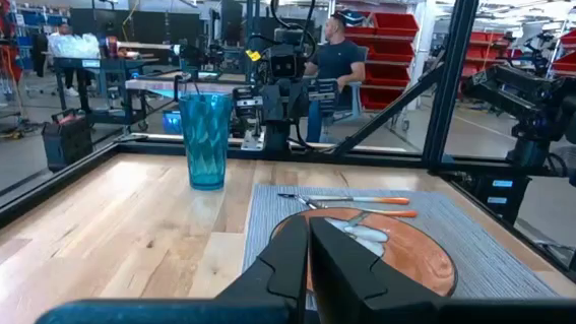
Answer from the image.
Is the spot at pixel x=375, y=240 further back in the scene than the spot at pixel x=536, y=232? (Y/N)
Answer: N
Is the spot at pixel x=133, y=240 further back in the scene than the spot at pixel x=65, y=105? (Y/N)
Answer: N
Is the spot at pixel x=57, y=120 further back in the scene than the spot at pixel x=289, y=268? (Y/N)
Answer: Y
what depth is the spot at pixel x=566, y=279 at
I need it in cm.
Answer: 40.4 cm
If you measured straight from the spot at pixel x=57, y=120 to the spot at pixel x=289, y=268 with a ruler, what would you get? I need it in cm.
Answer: 358.0 cm
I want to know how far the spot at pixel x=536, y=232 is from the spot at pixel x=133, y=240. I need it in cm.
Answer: 246.8 cm
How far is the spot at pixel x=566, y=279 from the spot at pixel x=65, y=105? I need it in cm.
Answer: 513.2 cm
